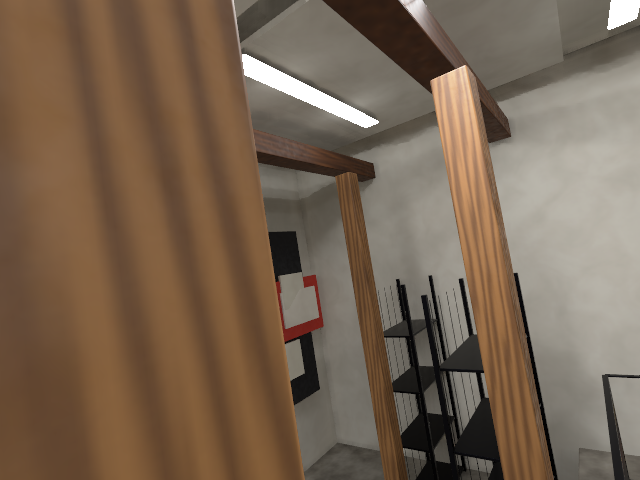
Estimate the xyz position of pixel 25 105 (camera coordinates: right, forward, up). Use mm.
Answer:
(-133, 163, 61)

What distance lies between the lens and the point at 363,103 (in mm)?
3270

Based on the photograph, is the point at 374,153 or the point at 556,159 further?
the point at 374,153

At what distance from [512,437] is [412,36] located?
1.92 metres

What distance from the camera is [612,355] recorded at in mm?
3329

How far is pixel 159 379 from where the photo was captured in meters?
0.19

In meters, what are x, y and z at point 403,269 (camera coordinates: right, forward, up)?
(1.048, 4.513, -0.370)

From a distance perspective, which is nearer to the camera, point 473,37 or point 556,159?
point 473,37

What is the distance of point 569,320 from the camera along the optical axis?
351.4 centimetres

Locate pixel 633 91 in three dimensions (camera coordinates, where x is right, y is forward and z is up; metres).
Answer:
(2.769, 3.176, 1.312)

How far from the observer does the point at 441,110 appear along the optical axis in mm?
1770

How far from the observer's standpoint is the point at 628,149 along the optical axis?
3210 mm

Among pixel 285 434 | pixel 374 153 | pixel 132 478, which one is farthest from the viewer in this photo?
pixel 374 153

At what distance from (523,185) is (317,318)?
303.2cm

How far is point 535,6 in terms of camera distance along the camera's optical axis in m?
2.25

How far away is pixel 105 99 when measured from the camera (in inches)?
7.56

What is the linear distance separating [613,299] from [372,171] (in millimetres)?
2813

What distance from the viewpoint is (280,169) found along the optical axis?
5.22 m

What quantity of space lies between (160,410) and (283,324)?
4.45 meters

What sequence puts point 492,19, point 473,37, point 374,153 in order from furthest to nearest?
point 374,153, point 473,37, point 492,19

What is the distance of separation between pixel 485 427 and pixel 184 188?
316.4 centimetres

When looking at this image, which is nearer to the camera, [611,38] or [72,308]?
[72,308]

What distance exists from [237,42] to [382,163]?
4.51 metres
